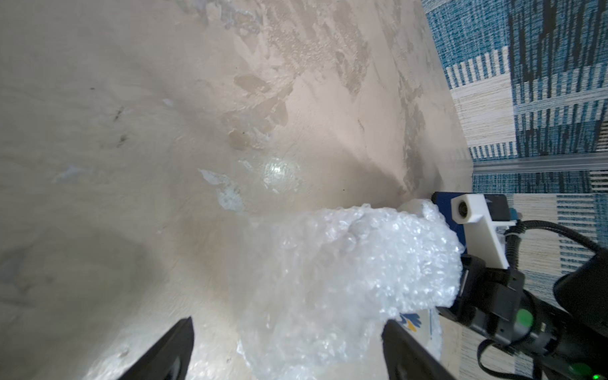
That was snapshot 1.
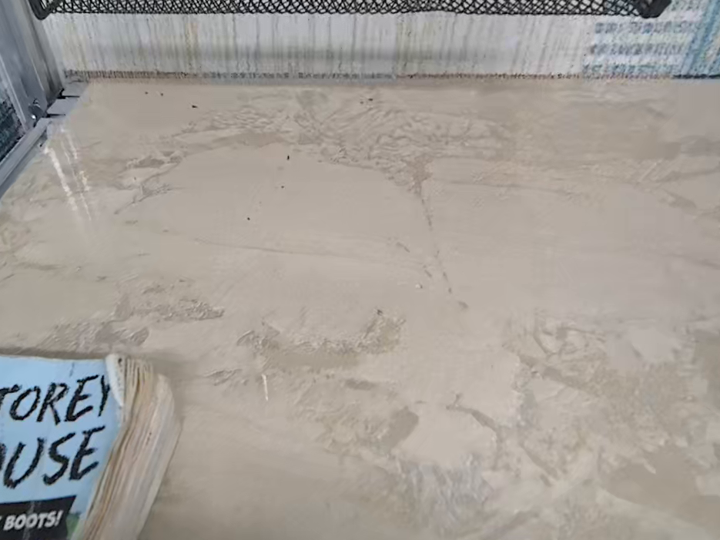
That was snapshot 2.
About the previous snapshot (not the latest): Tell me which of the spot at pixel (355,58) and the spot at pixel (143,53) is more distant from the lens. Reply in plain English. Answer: It would be the spot at pixel (355,58).
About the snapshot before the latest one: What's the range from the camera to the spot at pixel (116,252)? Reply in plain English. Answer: It's 9.7 centimetres away.
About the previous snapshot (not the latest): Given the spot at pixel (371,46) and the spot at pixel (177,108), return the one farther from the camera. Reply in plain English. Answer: The spot at pixel (371,46) is farther.
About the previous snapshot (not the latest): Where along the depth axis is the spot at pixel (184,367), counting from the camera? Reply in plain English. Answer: 8.4 centimetres or so.
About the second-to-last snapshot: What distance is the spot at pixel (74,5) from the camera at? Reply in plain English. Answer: The spot at pixel (74,5) sits about 8.6 centimetres away.
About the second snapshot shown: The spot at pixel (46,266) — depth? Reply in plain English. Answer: Around 25.2 centimetres.
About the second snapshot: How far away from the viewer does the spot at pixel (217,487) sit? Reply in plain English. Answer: 17.3 centimetres or so.
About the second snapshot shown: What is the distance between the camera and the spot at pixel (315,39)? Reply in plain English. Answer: It's about 40.3 centimetres away.
